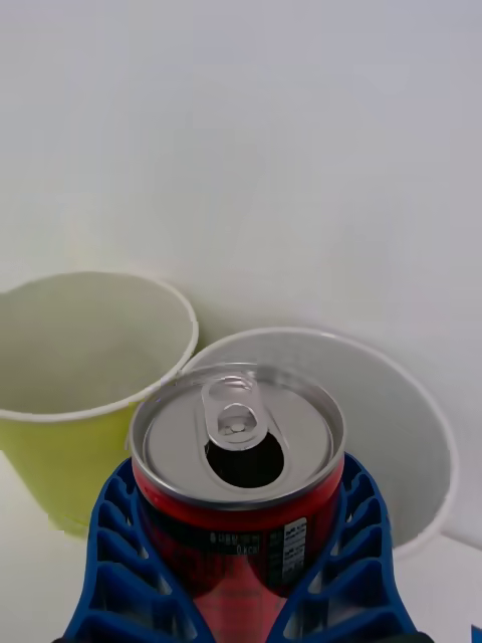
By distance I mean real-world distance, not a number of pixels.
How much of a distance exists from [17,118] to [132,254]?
16.0 cm

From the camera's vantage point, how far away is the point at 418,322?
1.055 feet

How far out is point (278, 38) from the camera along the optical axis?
27.1 cm

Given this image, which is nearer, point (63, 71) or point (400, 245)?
point (400, 245)

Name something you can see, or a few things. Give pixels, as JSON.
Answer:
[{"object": "can", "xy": [238, 452]}]

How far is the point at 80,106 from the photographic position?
1.102 ft

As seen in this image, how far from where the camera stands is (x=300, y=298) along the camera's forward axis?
0.35 meters

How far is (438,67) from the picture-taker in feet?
0.82

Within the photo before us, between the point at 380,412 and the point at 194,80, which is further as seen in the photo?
the point at 380,412

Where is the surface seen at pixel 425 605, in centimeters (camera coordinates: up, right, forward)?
(-28.6, 19.2, 39.7)

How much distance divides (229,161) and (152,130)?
0.236 ft

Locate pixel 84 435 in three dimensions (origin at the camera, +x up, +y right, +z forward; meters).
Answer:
(-0.081, -0.110, 0.285)

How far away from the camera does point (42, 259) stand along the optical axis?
443mm

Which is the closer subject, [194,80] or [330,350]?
[194,80]

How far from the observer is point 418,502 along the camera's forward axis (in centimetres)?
27.7

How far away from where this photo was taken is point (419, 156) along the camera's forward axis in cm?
27.2

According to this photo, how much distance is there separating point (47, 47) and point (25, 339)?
26.1cm

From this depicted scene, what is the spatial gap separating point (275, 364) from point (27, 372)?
0.832 feet
